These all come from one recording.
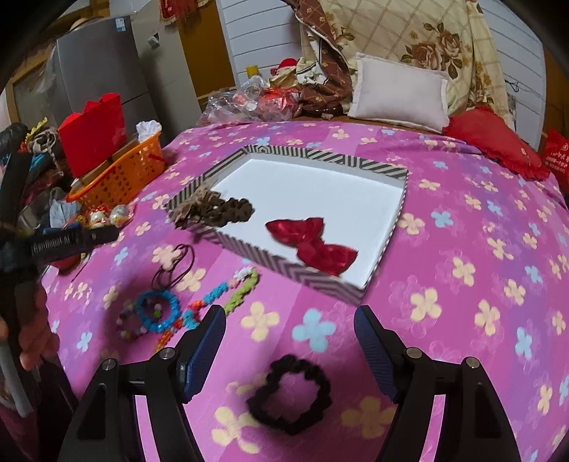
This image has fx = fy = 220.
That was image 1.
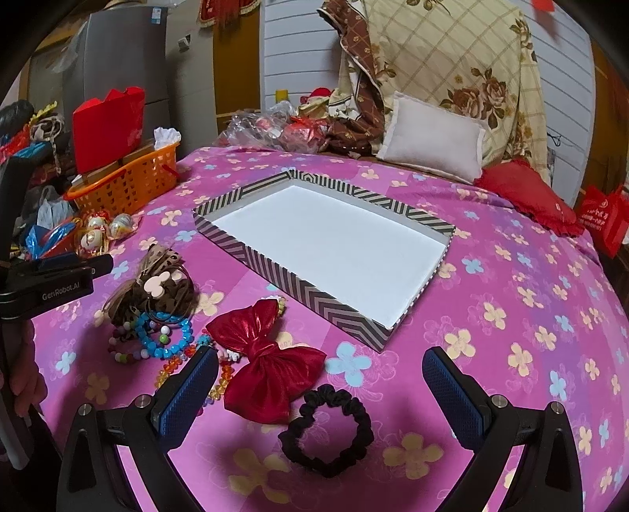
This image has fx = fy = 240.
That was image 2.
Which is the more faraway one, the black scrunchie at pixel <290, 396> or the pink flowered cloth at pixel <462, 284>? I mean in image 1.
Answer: The pink flowered cloth
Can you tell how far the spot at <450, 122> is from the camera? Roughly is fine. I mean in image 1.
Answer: ~21 inches
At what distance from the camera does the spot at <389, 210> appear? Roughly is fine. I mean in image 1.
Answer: ~11 inches
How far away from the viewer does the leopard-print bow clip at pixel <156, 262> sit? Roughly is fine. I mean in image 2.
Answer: ~10 inches
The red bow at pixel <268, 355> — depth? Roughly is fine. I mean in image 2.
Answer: ~7 inches
